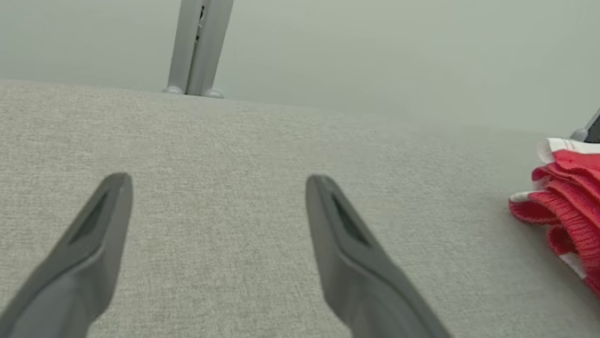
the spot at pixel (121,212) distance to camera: 0.09 m.
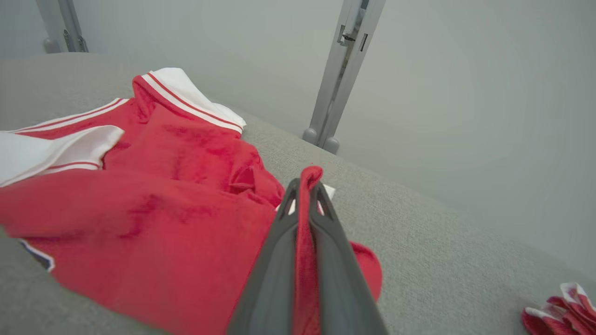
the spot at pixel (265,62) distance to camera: 0.61 m.
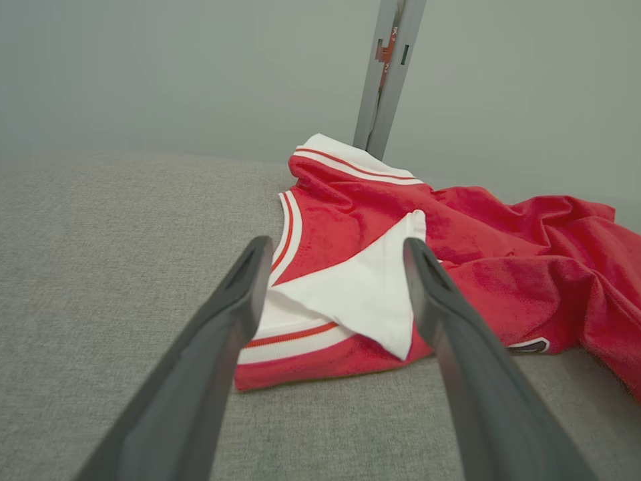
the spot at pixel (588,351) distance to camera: 0.22 m.
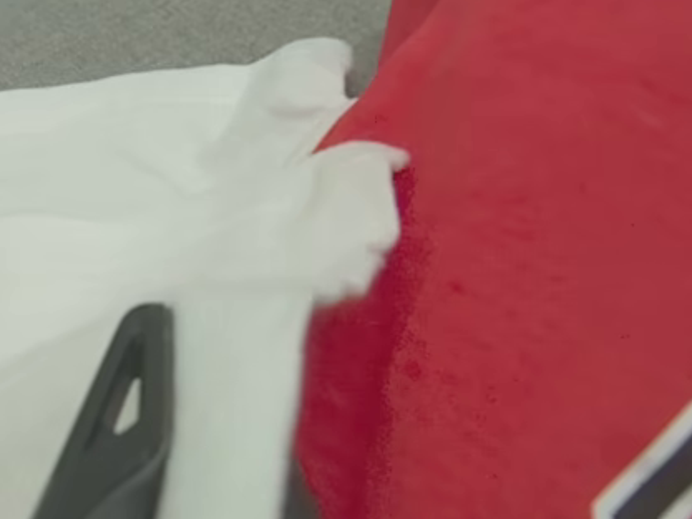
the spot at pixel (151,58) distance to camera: 0.24 m.
